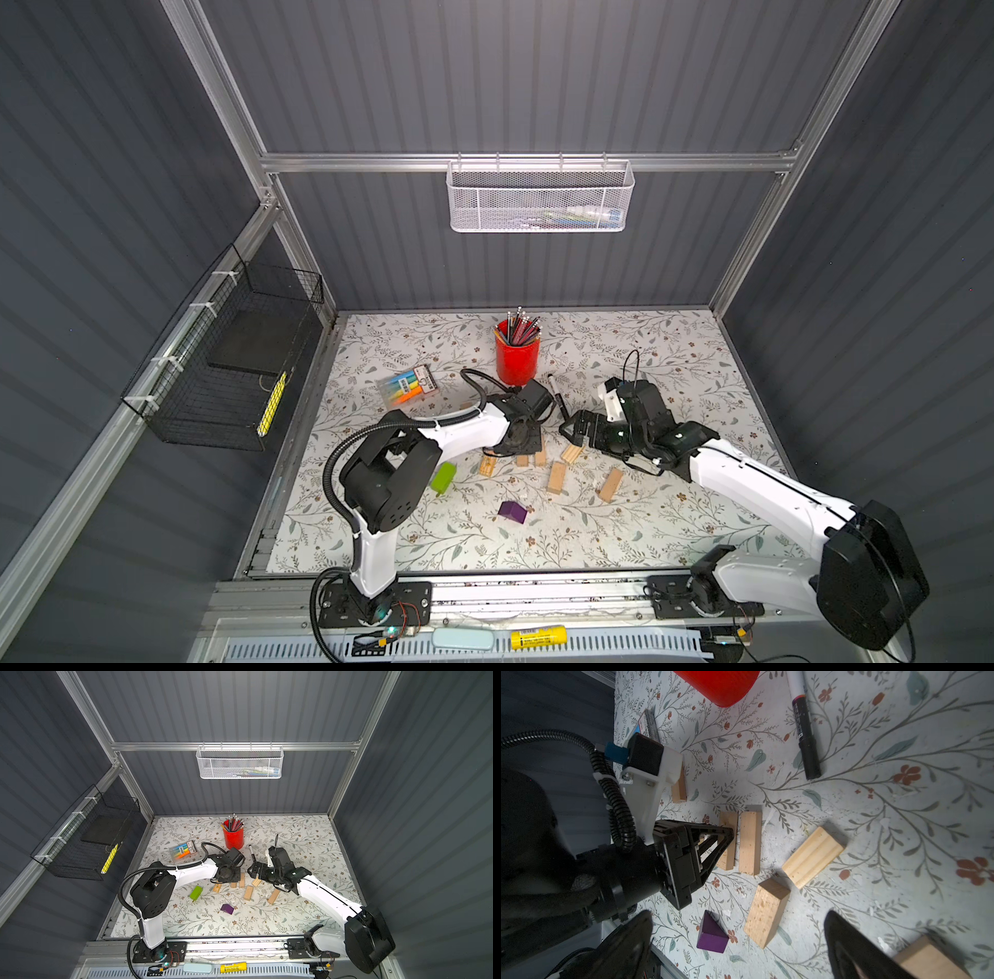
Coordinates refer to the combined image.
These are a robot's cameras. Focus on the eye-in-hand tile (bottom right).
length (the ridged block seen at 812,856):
0.060 meters
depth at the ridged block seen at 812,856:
0.172 meters
